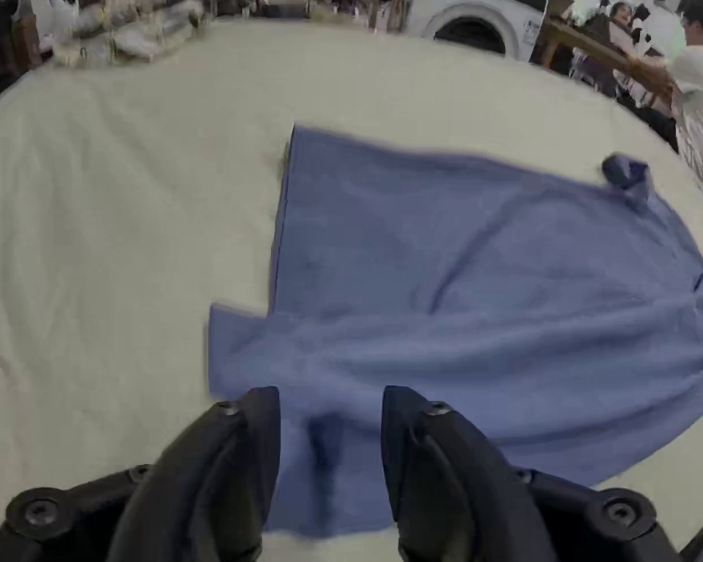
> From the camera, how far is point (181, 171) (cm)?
24.9cm
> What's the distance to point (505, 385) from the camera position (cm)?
18.1cm
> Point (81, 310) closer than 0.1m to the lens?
no
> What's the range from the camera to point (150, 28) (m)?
0.418m
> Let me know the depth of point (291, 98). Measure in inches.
13.8in
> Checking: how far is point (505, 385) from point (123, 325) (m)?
0.238m
